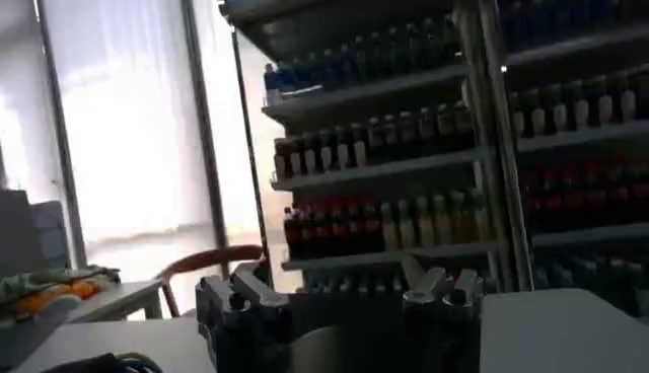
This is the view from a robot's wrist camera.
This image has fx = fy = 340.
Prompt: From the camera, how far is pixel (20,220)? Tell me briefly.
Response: Roughly 126 cm from the viewpoint.

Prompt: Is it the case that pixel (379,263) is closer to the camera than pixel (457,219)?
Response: no

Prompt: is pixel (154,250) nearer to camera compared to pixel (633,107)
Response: no

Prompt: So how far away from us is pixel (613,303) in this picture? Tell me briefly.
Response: Looks like 120 cm.

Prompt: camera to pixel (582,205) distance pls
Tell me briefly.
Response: Roughly 123 cm.

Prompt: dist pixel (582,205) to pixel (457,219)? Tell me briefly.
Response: Around 44 cm, point to point.

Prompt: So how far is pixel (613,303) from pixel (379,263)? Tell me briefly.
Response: 88 cm or so.

